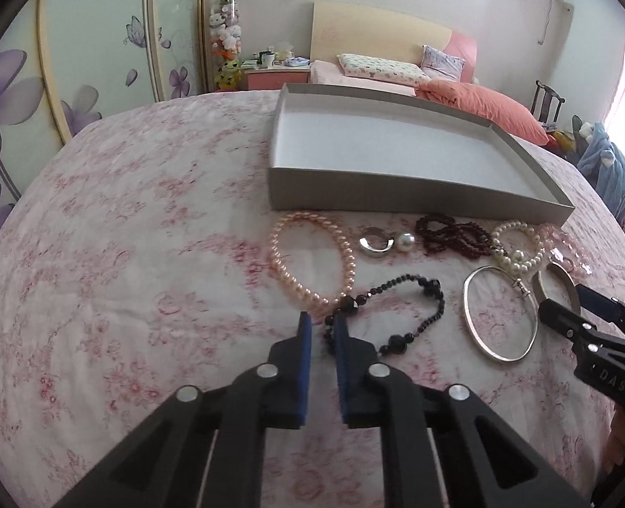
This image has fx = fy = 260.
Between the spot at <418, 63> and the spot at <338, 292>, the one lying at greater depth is the spot at <418, 63>.
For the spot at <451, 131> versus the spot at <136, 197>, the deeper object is the spot at <451, 131>.
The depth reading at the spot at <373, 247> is 16 cm.
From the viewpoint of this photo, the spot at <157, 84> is 102 cm away.
